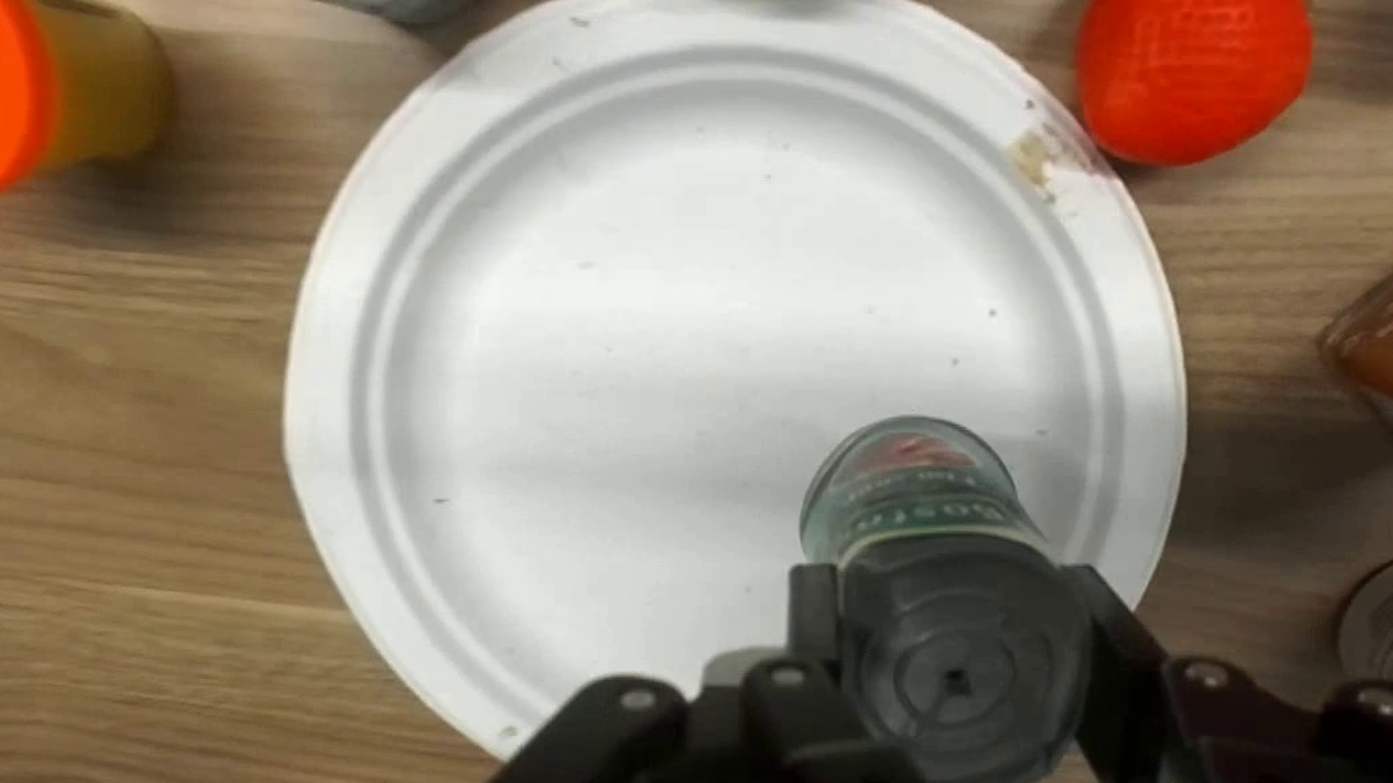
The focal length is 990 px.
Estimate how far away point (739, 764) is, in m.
0.117
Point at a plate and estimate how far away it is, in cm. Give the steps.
Pixel: (652, 325)
Endpoints: (284, 438), (1145, 227)
Apparent span = √((1145 - 284)² + (438 - 227)²) = 886 px
Actual span ≈ 21.3 cm
Distance from the camera = focal length · actual span / apparent span = 990 · 21.3 / 886 = 23.8 cm
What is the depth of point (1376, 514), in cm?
25.5
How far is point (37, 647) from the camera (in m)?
0.304
